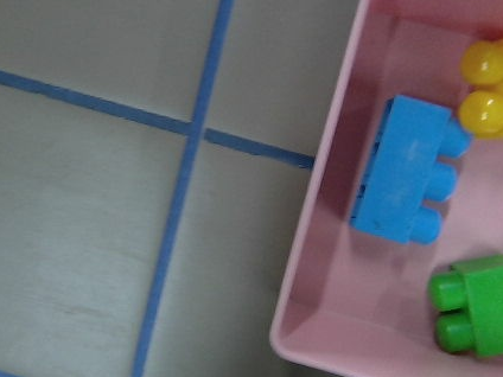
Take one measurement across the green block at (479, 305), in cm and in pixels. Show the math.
Actual size ~ 6.7 cm
Edge pixels: (472, 260), (488, 356)
Size in the image = sqrt((488 - 472)**2 + (356 - 260)**2) = 97 px
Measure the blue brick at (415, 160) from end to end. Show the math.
Actual size ~ 9.4 cm
Edge pixels: (390, 238), (434, 105)
Size in the image = sqrt((434 - 390)**2 + (238 - 105)**2) = 140 px
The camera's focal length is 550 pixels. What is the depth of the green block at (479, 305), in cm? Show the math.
Distance from the camera = focal length * actual size / size in the image = 550 * 6.7 / 97 = 38.0 cm
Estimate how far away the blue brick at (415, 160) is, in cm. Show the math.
Distance from the camera = focal length * actual size / size in the image = 550 * 9.4 / 140 = 36.9 cm
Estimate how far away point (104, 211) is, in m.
0.433
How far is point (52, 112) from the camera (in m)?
0.425
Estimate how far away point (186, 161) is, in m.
0.420
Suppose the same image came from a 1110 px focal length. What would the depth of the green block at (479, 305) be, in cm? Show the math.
Distance from the camera = focal length * actual size / size in the image = 1110 * 6.7 / 97 = 76.7 cm
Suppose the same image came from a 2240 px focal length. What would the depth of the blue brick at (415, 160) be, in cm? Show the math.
Distance from the camera = focal length * actual size / size in the image = 2240 * 9.4 / 140 = 150.4 cm
